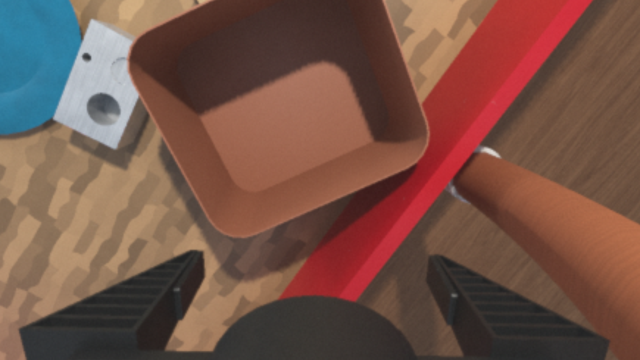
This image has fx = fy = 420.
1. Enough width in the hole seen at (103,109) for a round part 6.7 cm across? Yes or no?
no
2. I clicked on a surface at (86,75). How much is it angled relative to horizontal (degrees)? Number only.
0
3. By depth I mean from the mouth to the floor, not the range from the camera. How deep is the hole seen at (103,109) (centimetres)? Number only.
5.1
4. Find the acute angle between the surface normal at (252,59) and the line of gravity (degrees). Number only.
0
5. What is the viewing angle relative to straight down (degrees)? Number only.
15
